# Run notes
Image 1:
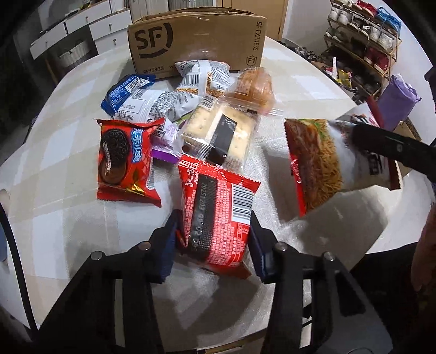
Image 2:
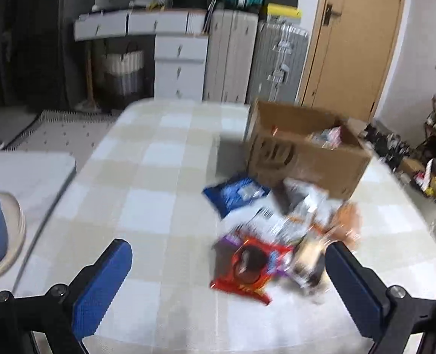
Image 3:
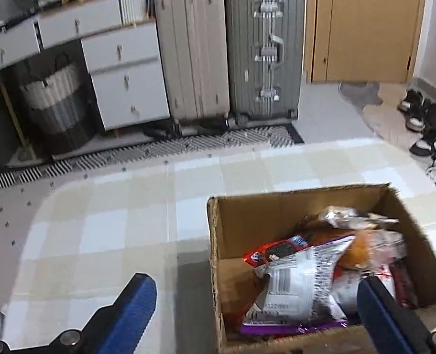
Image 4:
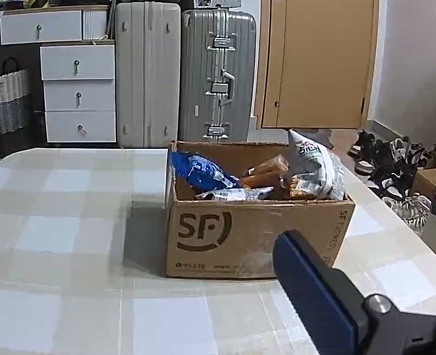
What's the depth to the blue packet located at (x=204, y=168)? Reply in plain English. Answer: That's 39.8 centimeters.
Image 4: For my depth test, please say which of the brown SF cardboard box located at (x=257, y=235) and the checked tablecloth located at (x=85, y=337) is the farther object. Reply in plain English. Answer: The farther one is the brown SF cardboard box.
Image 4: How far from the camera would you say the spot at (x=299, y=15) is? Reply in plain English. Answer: It's roughly 211.7 centimeters from the lens.
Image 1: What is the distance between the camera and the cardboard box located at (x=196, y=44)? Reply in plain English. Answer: 19.1 centimeters or so.
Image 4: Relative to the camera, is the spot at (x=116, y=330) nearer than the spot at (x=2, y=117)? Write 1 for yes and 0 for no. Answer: 1
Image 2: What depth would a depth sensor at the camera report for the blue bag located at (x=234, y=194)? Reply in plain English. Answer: It's about 35.6 centimeters away.
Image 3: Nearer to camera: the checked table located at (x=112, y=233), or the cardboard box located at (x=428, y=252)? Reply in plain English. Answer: The cardboard box sits closer.
